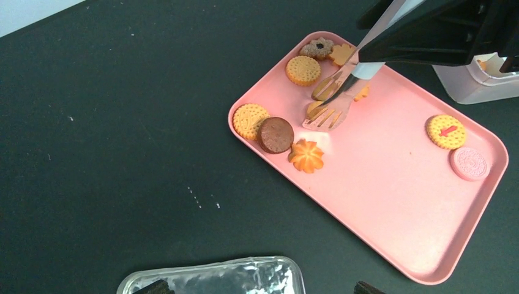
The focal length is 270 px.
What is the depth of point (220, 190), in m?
0.313
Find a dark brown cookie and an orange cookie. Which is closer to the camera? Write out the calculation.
Dark brown cookie: at (276, 131), depth ≈ 31.5 cm
Orange cookie: at (303, 67), depth ≈ 36.8 cm
Comparison: 31.5 < 36.8
Closer to the camera: dark brown cookie
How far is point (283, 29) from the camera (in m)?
0.412
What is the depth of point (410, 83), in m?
0.362
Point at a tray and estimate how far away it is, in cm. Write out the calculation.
Location: (253, 275)
Edge pixels: (130, 275), (301, 275)
Size in pixels = 301 − 130 = 171 px
Physical size ≈ 17.6 cm
Distance from the camera = focal length × physical size / size in pixels = 270 × 17.6 / 171 = 27.8 cm
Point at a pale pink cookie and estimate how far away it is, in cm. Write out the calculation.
Location: (469, 165)
Edge pixels: (462, 147), (475, 180)
Size in pixels = √((475 − 462)² + (180 − 147)²) = 35 px
Physical size ≈ 4.2 cm
Distance from the camera = focal length × physical size / size in pixels = 270 × 4.2 / 35 = 32.4 cm
